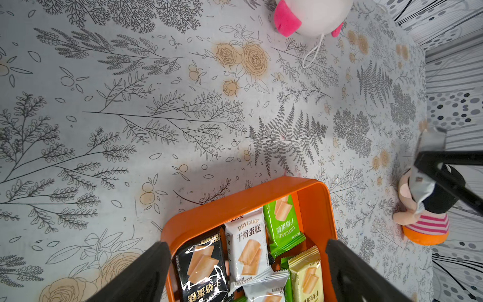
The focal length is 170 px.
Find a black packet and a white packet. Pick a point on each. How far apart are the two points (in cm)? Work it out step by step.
Black packet: at (210, 290), depth ≈ 15.8 cm
White packet: at (250, 267), depth ≈ 17.5 cm
Offset across the image ≈ 3.9 cm
Depth offset = 17.5 − 15.8 = 1.7 cm
Total distance = √(offset across the image² + depth offset²) = √(3.9² + 1.7²) = 4.3 cm
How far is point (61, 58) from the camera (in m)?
0.140
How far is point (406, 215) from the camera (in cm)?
37.7
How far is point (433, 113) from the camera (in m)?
0.558
